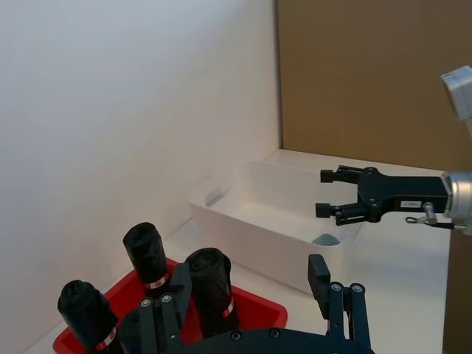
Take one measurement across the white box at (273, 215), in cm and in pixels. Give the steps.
Real size ≈ 21.7 cm
Endpoints: (252, 269), (293, 167)
Apparent size = √((293 - 252)² + (269 - 167)²) = 110 px
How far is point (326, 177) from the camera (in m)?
0.428
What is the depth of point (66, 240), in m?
0.441
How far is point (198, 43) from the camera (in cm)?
60.8
